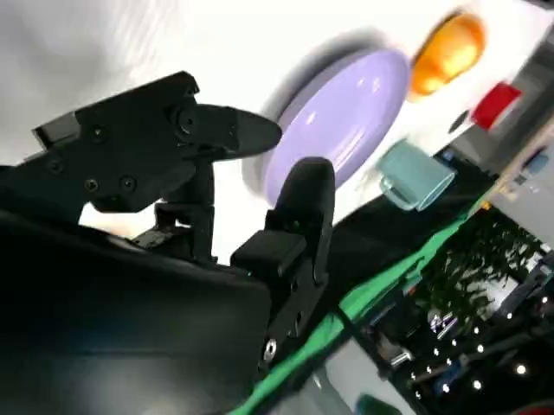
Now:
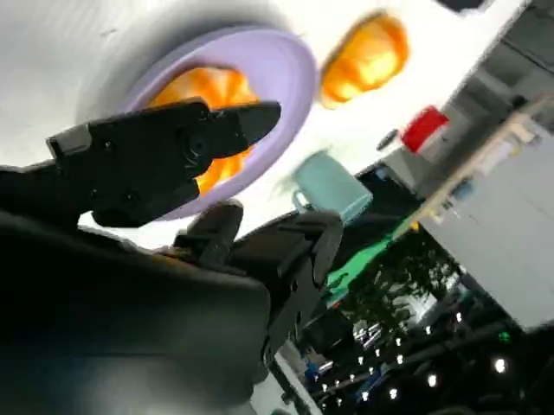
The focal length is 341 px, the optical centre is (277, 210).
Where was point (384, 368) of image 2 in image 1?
[464, 359]
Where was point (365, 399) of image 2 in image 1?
[447, 392]
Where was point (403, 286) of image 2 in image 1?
[477, 271]
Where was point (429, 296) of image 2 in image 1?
[508, 280]
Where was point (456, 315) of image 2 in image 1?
[542, 299]
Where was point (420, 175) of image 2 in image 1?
[486, 153]
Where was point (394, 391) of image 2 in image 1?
[477, 382]
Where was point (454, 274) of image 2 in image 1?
[535, 255]
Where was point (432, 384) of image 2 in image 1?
[521, 372]
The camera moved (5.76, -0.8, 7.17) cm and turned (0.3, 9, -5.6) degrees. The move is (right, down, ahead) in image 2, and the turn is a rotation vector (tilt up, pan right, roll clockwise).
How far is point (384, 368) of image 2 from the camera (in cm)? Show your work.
In image 1: (464, 359)
Lens distortion: small
Without the rotation = (464, 359) rotated by (-0.3, -9, 5.6) degrees = (386, 365)
Disparity in y = 365 - 368 = -3 px, too small to triangulate
Estimated depth ≈ 458.1 cm
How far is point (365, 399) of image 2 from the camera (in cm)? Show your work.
In image 1: (447, 392)
Lens distortion: small
Without the rotation = (447, 392) rotated by (-0.3, -9, 5.6) degrees = (368, 396)
Disparity in x = 368 - 365 = 3 px, too small to triangulate
Estimated depth ≈ 449.2 cm
